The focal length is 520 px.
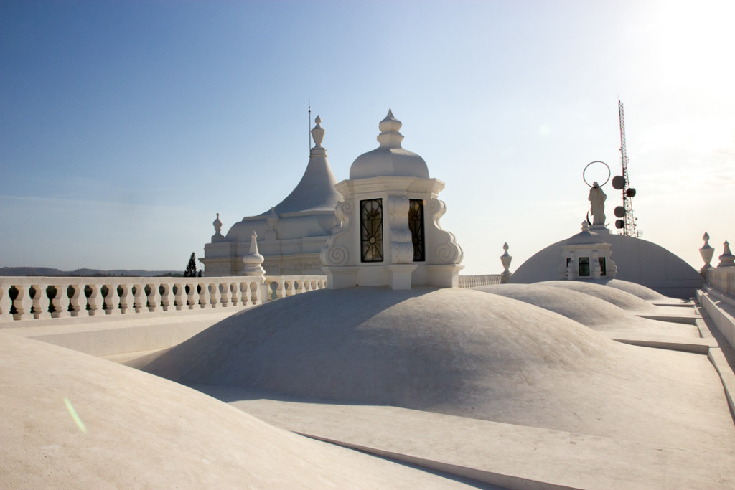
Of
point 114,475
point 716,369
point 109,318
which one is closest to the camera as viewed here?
point 114,475

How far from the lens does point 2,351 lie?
9.07 feet

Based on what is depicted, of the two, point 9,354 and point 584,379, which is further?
point 584,379

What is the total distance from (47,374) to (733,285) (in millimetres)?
17260

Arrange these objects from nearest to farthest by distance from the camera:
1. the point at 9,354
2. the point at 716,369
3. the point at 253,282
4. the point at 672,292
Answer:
the point at 9,354 → the point at 716,369 → the point at 253,282 → the point at 672,292

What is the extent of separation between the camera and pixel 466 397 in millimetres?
5102

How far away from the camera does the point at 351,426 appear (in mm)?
4473

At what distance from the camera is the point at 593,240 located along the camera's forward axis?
23.7 meters

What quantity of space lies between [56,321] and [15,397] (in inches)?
245

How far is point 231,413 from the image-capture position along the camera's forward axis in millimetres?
3283

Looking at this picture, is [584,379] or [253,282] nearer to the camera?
[584,379]

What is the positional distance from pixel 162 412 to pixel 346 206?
557cm

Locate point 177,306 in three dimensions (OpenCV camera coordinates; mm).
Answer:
(-3571, 1161, 9789)

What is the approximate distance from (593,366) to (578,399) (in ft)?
3.61

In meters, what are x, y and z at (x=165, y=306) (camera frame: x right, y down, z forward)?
(-3.69, 1.13, 9.52)

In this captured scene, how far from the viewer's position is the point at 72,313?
7.96 metres

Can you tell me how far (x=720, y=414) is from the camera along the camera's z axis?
508 centimetres

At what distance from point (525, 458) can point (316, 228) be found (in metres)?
22.8

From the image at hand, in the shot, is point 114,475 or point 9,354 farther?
point 9,354

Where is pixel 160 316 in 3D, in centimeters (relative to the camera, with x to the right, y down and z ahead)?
(-371, 127, 931)

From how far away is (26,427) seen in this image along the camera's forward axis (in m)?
2.04

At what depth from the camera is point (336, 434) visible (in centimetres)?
427

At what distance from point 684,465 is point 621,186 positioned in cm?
3857
